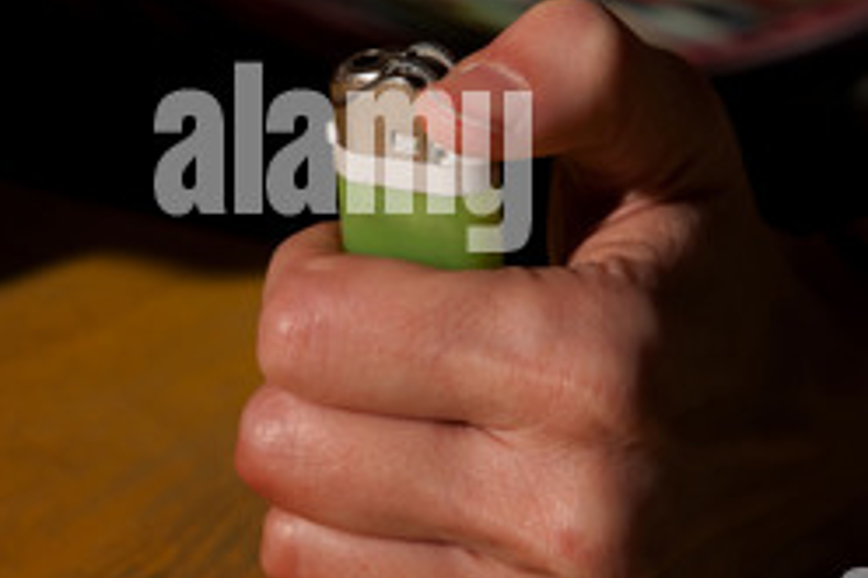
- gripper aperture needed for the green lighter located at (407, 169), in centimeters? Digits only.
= 2.1
